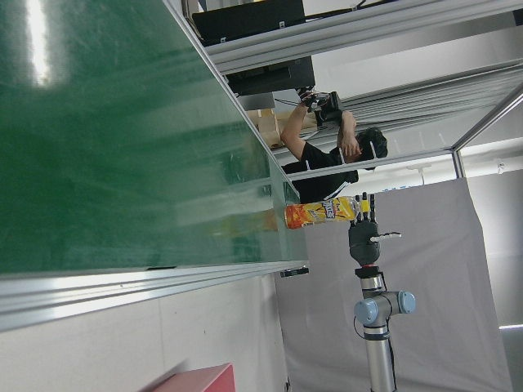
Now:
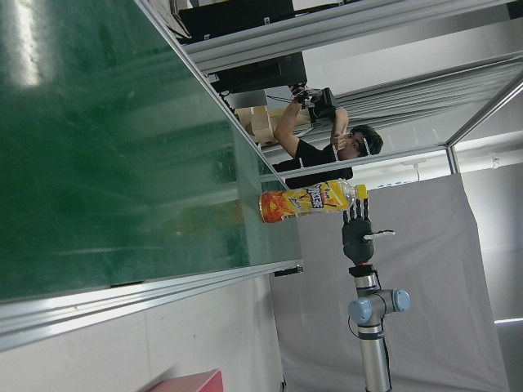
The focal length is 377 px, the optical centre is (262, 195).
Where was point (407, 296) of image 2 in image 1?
[412, 298]
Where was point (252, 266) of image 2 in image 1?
[265, 263]
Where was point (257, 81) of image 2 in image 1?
[267, 83]
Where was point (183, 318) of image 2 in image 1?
[194, 314]
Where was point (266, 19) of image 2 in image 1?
[281, 23]
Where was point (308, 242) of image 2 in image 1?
[314, 244]
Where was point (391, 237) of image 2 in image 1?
[397, 239]
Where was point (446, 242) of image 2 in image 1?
[451, 246]
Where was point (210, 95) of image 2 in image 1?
[228, 95]
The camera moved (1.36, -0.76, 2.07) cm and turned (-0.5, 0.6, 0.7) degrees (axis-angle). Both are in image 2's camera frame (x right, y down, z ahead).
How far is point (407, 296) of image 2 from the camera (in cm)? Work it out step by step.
In image 1: (412, 298)
Lens distortion: small
Corrected for the turn = (412, 298) rotated by (0.5, -0.6, -0.7) degrees = (408, 292)
Parallax in y = 292 - 296 = -4 px, too small to triangulate
Depth by eye ≈ 125.4 cm
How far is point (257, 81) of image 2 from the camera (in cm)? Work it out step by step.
In image 1: (267, 83)
Lens distortion: small
Corrected for the turn = (267, 83) rotated by (0.5, -0.6, -0.7) degrees = (262, 79)
Parallax in x = 262 - 257 = 5 px, too small to triangulate
Depth by eye ≈ 124.7 cm
